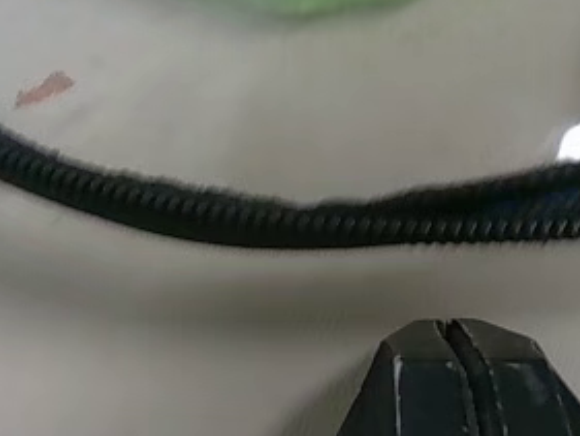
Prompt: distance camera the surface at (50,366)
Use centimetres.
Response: approximately 10.1 cm

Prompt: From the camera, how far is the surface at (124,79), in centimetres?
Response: approximately 12.8 cm

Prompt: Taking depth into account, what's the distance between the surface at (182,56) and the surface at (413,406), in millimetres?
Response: approximately 78 mm

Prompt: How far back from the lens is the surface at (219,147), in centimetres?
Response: approximately 11.8 cm

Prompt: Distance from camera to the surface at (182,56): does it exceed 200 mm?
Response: no

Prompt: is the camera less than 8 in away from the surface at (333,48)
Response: yes

